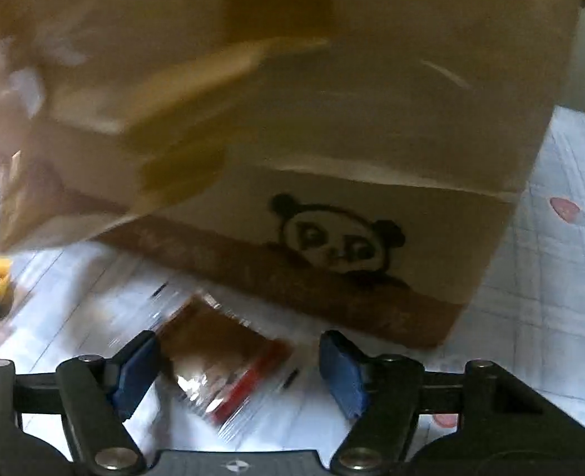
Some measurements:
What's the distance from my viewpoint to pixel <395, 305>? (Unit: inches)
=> Somewhere near 6.0 in.
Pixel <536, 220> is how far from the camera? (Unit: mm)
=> Roughly 194 mm from the viewpoint.
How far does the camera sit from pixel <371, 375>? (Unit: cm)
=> I'd say 9.3 cm.
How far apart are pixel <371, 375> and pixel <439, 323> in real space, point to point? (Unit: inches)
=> roughly 2.6 in
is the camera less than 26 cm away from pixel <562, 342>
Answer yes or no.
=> yes
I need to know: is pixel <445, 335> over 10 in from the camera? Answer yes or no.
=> no
